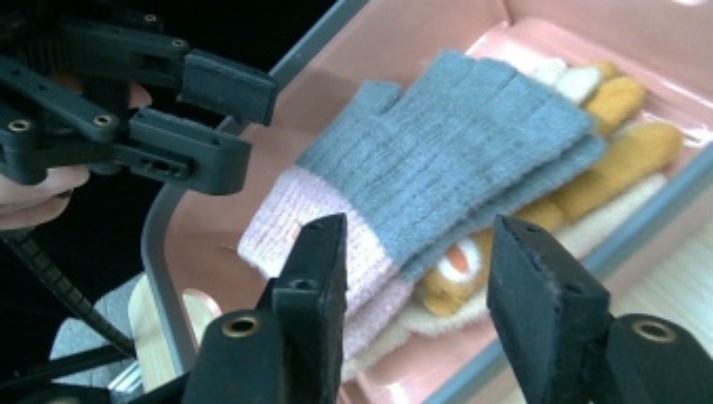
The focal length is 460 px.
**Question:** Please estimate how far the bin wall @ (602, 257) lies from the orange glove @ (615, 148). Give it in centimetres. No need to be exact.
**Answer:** Roughly 10 centimetres.

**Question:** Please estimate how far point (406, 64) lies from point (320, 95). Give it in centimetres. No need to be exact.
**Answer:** Roughly 6 centimetres.

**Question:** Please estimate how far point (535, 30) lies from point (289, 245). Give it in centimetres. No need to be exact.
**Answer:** Roughly 20 centimetres.

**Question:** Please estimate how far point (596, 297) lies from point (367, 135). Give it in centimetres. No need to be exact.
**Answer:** Roughly 16 centimetres.

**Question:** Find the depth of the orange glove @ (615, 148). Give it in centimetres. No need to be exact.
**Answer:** Roughly 20 centimetres.

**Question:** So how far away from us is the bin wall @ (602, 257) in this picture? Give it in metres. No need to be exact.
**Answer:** Roughly 0.13 metres.

